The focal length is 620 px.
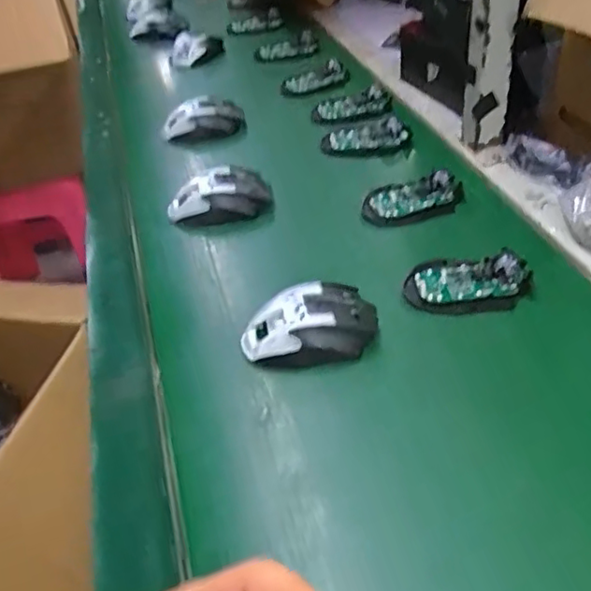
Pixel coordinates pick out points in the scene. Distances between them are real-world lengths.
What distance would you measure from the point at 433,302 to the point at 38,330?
521mm

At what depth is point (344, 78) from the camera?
3.131ft

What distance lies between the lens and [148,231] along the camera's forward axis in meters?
0.70

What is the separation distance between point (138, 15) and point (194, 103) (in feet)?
1.76

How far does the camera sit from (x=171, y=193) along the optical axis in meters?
0.72

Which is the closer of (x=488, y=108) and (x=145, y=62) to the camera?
(x=488, y=108)

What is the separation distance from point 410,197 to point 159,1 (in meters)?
0.86

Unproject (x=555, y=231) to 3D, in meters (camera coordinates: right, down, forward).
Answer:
(0.264, -0.065, 0.609)

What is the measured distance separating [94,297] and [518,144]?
501mm

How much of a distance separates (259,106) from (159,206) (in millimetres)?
336

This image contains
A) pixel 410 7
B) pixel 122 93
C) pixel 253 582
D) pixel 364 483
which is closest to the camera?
pixel 253 582

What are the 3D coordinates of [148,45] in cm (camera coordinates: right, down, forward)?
(-28.5, -48.5, 117.7)

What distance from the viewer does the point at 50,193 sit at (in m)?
1.40

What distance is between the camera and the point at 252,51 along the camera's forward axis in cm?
111.8

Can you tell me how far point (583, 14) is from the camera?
1.768 feet

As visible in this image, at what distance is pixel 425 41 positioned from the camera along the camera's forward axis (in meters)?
0.83

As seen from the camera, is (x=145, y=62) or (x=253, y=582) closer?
(x=253, y=582)

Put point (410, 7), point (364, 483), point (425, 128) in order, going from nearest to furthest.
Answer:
1. point (364, 483)
2. point (425, 128)
3. point (410, 7)

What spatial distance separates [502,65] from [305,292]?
1.235 feet

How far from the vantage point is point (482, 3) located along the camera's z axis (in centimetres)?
64.6

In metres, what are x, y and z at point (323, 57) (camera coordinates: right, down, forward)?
(0.047, -0.404, 1.019)

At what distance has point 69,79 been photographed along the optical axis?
1.15m

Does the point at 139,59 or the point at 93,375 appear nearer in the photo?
the point at 93,375
